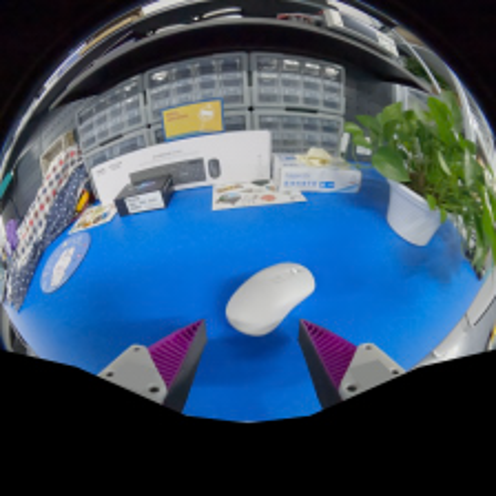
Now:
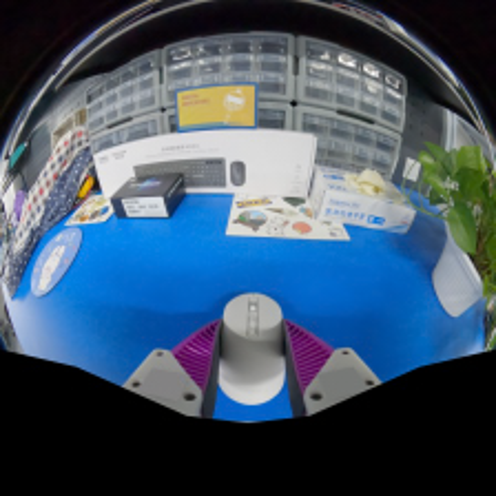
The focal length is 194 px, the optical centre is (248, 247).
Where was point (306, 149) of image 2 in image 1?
[264, 142]
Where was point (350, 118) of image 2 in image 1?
[297, 112]
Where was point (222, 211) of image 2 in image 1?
[206, 198]
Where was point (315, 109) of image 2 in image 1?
[268, 110]
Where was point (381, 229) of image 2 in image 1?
[334, 191]
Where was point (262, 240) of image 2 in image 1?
[240, 210]
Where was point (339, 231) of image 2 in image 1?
[298, 196]
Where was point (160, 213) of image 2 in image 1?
[158, 205]
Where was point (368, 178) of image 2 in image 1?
[314, 154]
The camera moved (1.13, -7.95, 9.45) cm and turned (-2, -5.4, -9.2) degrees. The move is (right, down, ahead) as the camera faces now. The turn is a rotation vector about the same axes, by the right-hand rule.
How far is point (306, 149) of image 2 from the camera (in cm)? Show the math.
In image 1: (264, 142)
Lens distortion: too large to triangulate
Depth by eye ≈ 31.3 cm
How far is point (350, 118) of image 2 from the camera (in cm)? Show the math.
In image 1: (297, 112)
Lens distortion: too large to triangulate
Depth by eye ≈ 30.1 cm
